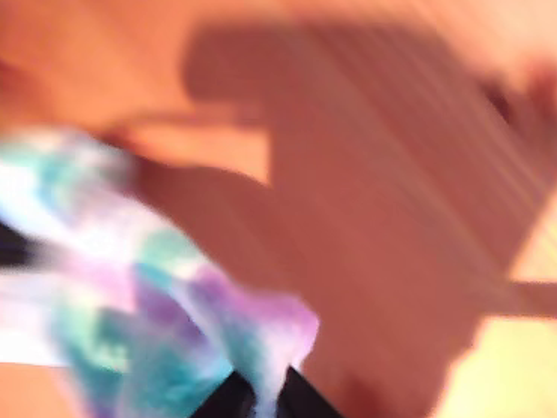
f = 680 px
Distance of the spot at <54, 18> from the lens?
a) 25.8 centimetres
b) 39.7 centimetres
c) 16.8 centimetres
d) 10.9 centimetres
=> a)
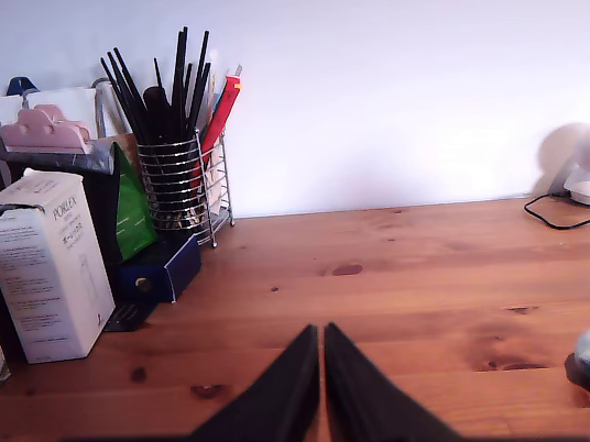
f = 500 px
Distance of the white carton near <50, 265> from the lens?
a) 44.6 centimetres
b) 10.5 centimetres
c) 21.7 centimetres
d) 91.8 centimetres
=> a)
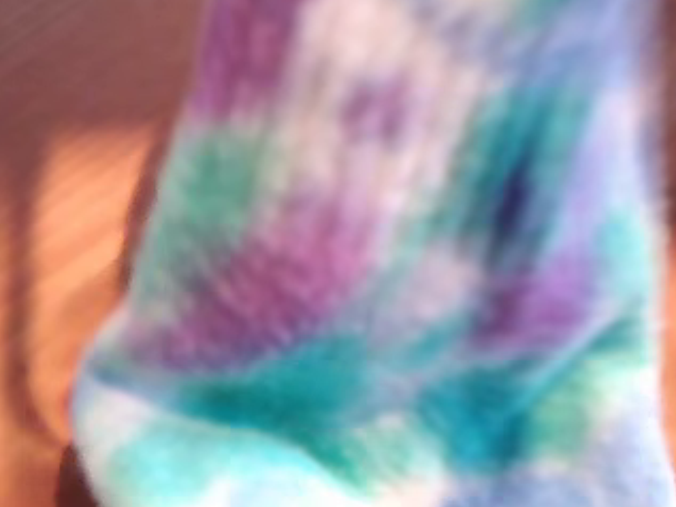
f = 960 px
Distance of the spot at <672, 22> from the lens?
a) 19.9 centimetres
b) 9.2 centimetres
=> a)
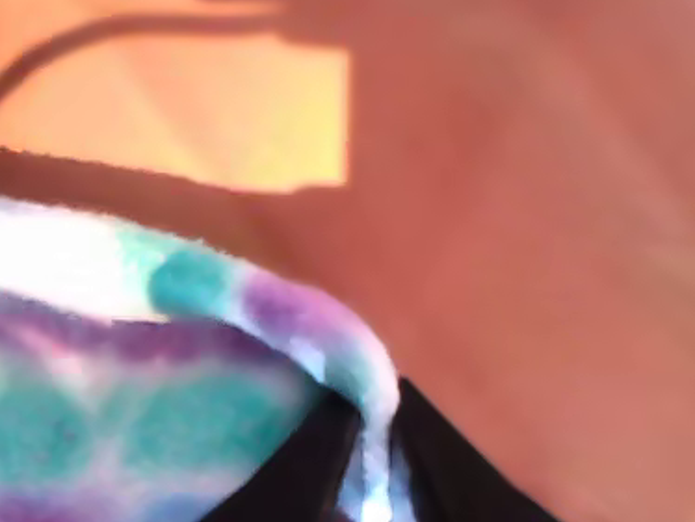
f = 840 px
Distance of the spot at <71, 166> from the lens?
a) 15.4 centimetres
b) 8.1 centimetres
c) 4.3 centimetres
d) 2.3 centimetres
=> a)
